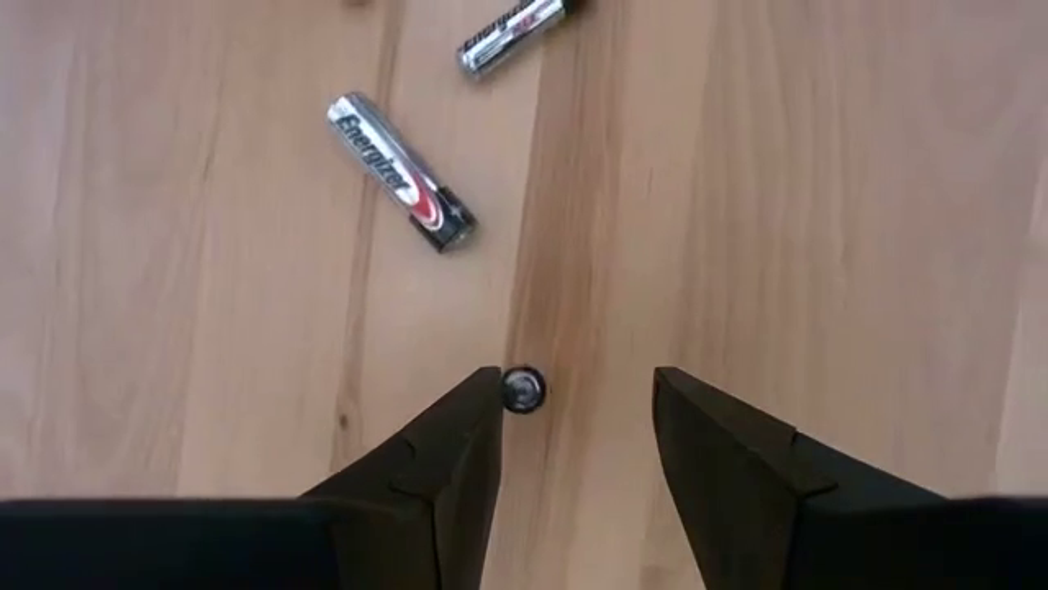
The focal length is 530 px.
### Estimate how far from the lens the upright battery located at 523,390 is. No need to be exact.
6 in

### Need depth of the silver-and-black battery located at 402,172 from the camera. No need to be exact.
6 in

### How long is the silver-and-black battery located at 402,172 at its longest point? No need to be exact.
2 in

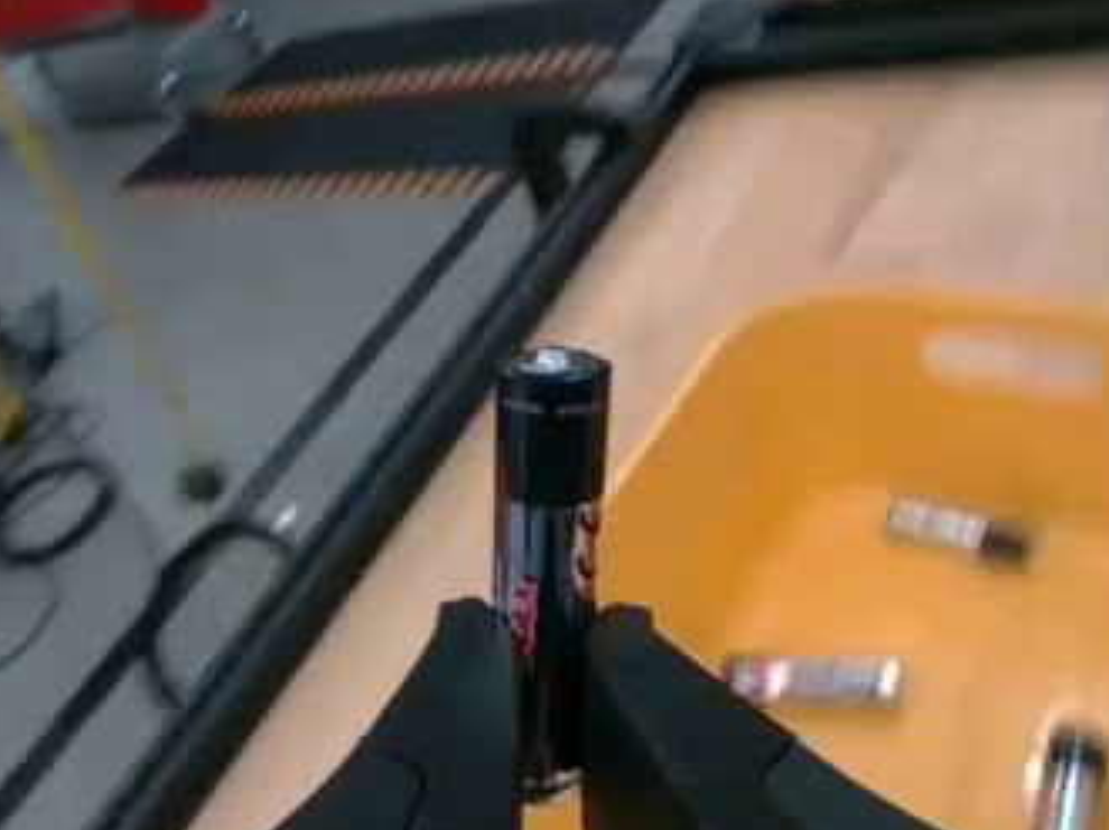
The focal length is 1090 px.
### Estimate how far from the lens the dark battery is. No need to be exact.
4 in

